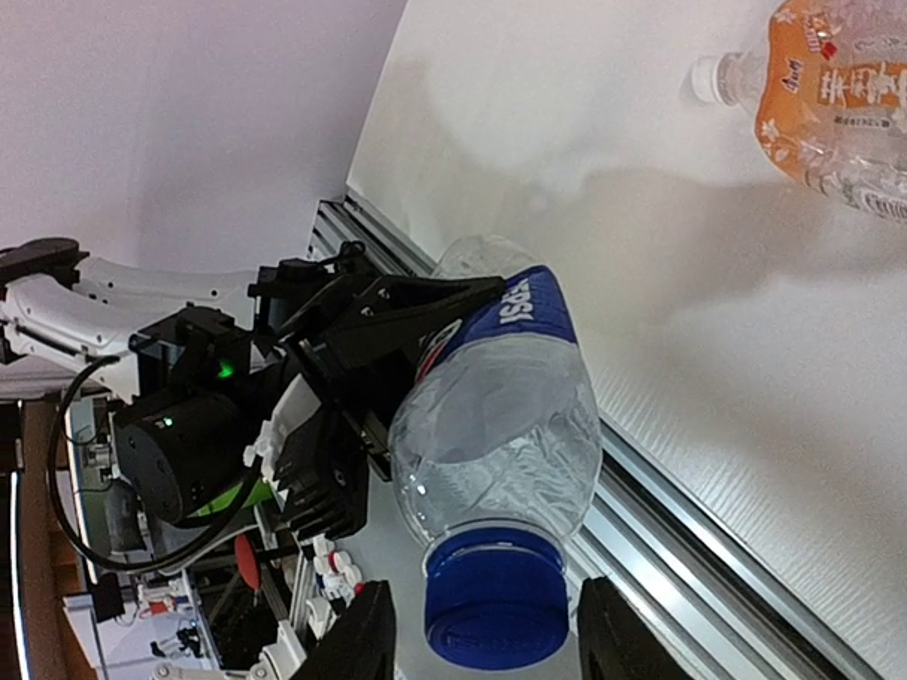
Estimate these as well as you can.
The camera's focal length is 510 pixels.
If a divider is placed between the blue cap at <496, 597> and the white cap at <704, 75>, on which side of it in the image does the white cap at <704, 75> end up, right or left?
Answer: right
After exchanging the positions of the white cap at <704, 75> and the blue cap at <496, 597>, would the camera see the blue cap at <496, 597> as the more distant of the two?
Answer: yes
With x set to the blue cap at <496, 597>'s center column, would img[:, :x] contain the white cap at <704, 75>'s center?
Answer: no
